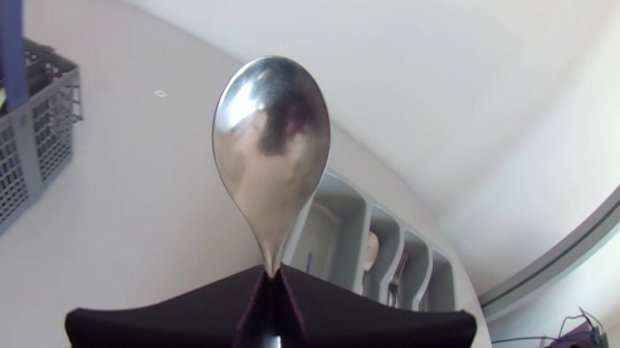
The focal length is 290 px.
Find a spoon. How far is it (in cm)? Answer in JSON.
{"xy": [271, 138], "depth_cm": 9.6}
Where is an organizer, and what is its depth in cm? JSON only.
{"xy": [341, 215], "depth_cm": 39.5}
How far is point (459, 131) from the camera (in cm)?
52.9
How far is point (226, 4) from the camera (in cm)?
54.2
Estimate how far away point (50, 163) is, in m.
0.215
